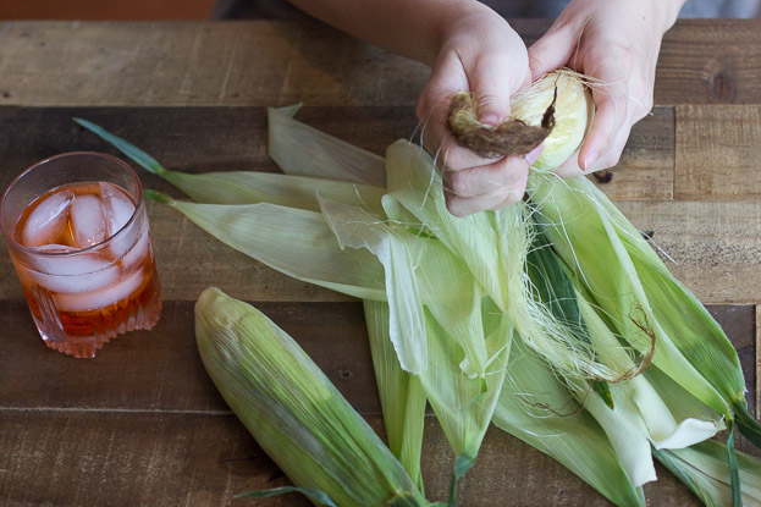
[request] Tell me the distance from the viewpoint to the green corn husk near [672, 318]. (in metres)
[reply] 0.842
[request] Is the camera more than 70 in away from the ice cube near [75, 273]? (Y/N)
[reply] N
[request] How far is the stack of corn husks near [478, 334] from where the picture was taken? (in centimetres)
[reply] 82.7
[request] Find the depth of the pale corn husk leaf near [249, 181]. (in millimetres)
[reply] 931
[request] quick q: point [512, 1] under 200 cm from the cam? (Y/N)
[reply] Y
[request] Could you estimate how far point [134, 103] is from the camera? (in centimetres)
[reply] 100.2
